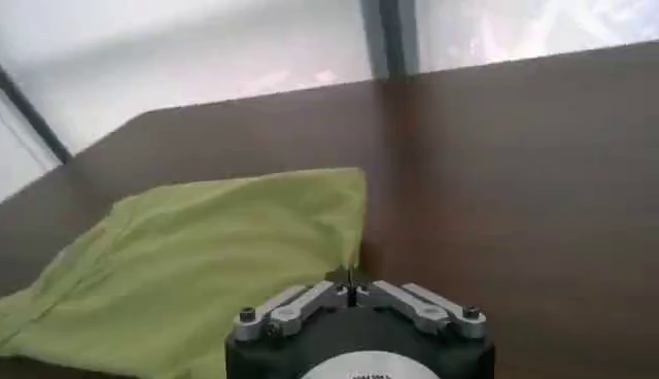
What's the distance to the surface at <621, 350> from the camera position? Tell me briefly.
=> Relative to the camera, the surface at <621, 350> sits at a depth of 15.7 cm.
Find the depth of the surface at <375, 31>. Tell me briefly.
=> The surface at <375, 31> has a depth from the camera of 66.3 cm.
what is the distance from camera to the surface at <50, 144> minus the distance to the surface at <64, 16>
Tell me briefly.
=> The difference in camera distance, the surface at <50, 144> minus the surface at <64, 16>, is 28.5 cm.
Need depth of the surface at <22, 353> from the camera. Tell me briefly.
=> The surface at <22, 353> appears at a camera distance of 23.6 cm.
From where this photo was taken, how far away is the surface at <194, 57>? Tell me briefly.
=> From the viewpoint of this photo, the surface at <194, 57> is 77.7 cm away.
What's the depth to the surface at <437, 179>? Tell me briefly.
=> The z-distance from the camera to the surface at <437, 179> is 29.7 cm.
